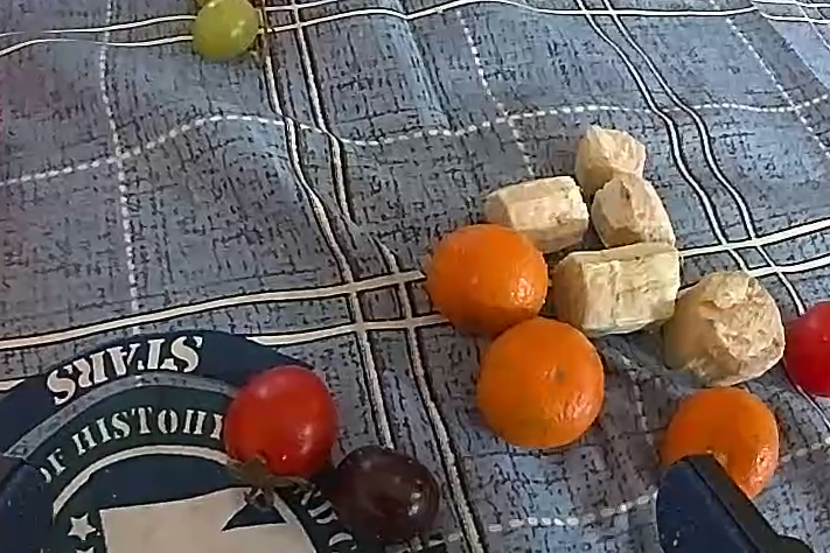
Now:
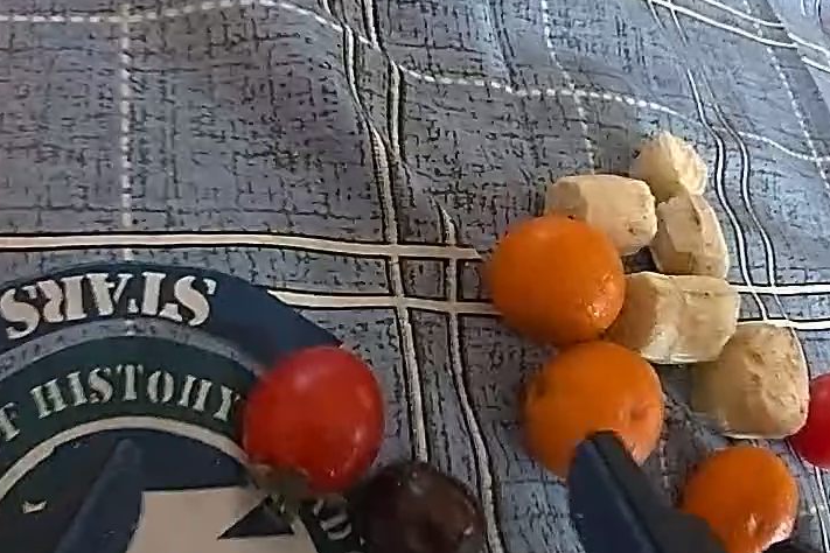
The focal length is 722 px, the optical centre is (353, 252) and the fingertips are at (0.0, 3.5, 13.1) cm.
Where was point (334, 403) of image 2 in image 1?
[288, 408]
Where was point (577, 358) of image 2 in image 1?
[503, 339]
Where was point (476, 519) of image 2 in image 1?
[429, 487]
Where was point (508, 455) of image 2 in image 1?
[470, 435]
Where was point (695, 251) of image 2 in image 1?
[630, 224]
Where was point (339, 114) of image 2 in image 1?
[281, 190]
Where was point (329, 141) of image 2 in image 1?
[281, 214]
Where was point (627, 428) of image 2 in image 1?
[552, 388]
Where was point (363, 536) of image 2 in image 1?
[340, 516]
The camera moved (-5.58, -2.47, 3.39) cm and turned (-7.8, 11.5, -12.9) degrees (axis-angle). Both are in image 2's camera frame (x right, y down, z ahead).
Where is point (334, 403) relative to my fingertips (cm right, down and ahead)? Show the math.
Same point in image 1: (288, 408)
Lens distortion: small
Without the rotation = (288, 408) rotated by (7.8, -11.5, 12.9) degrees = (117, 277)
Disparity in x = 117 − 334 = -217 px
Pixels from centre = 117 − 353 = -236 px
Depth = (focal length × move right − pixels from centre × move ahead) / disparity = (722 × (-5.58) − (-236) × 3.39) / (-217) = (-4028.76 − (-800.04)) / (-217) = -3228.72 / (-217) = 14.9 cm
Right of the camera = (x − centre x) × depth / focal length = (334 − 353) × 14.9 / 722 = -0.4 cm
Down from the camera = (y − centre y) × depth / focal length = (403 − 252) × 14.9 / 722 = 3.1 cm
Offset = (right, down, depth) − fingertips = (-0.4, 3.1, 14.9) − (0.0, 3.5, 13.1) = (-0.4, -0.4, 1.8) cm
Between the fingers? no
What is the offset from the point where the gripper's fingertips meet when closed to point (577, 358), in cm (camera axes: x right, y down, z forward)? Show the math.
Same point in image 1: (503, 339)
Lens distortion: small
Without the rotation = (503, 339) rotated by (7.8, -11.5, 12.9) degrees = (345, 254)
Disparity in x = 345 − 577 = -232 px
Pixels from centre = 345 − 353 = -8 px
Depth = (focal length × move right − pixels from centre × move ahead) / disparity = (722 × (-5.58) − (-8) × 3.39) / (-232) = (-4028.76 − (-27.12)) / (-232) = -4001.64 / (-232) = 17.2 cm
Right of the camera ≈ 5.6 cm
Down from the camera ≈ 2.6 cm
Offset = (right, down, depth) − fingertips = (5.6, 2.6, 17.2) − (0.0, 3.5, 13.1) = (5.6, -0.9, 4.1) cm
Between the fingers? no
